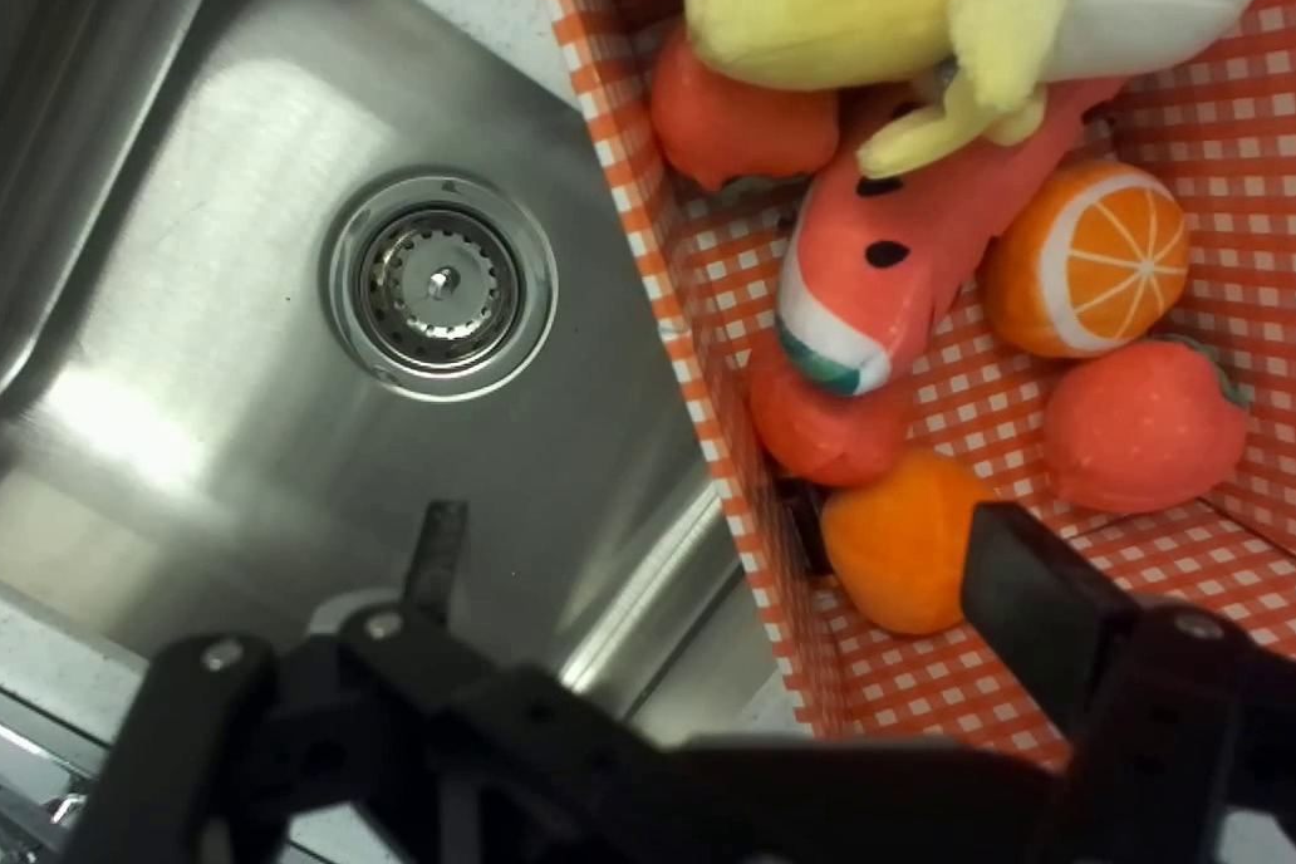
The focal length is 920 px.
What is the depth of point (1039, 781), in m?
0.091
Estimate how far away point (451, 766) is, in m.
0.094
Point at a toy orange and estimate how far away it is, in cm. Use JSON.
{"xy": [1086, 265], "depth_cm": 25.3}
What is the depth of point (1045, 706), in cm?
13.4
